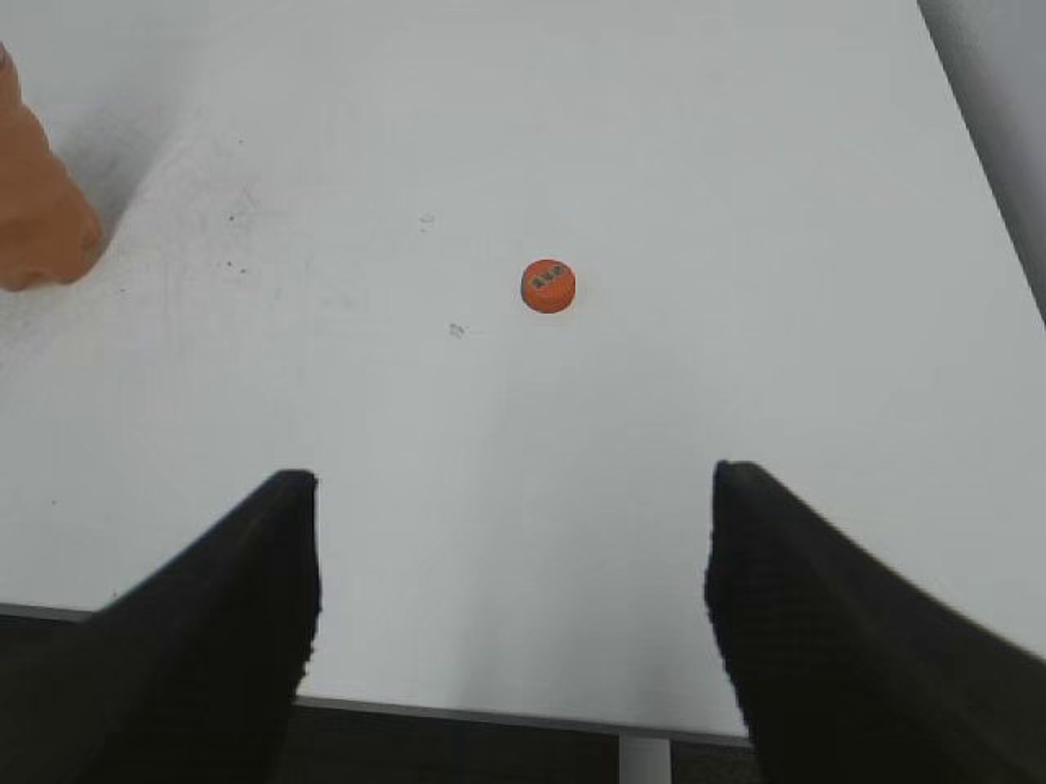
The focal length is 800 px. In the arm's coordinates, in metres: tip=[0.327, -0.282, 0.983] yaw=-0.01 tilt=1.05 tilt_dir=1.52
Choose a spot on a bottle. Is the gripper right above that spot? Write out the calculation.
Bottle: at (53, 232)
Where the gripper would land: (468, 771)
Offset right in the image ≈ -0.214 m
Offset up in the image ≈ 0.244 m
Image right, in the arm's axes = (cos(yaw), sin(yaw)) = (cos(-0.01), sin(-0.01)) = (1.000, -0.010)
Image up, in the arm's axes = (-sin(yaw), cos(yaw)) = (0.010, 1.000)
Move = offset right × image right + offset up × image up = -0.214 × (1.000, -0.010) + 0.244 × (0.010, 1.000) = (-0.212, 0.246) m
Goal = tip + move = (0.327, -0.282) + (-0.212, 0.246) = (0.115, -0.036) m
Distance to move = √((-0.212)² + 0.246²) = 0.325 m
Lined up (within 0.02 m)? 0.325 ≥ 0.02, so no
